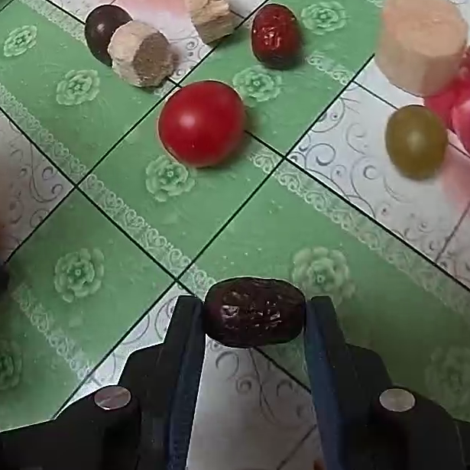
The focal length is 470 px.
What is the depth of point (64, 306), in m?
0.16
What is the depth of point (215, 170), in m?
0.18
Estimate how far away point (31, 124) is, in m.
0.19
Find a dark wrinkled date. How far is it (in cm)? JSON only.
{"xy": [254, 312], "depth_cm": 11.4}
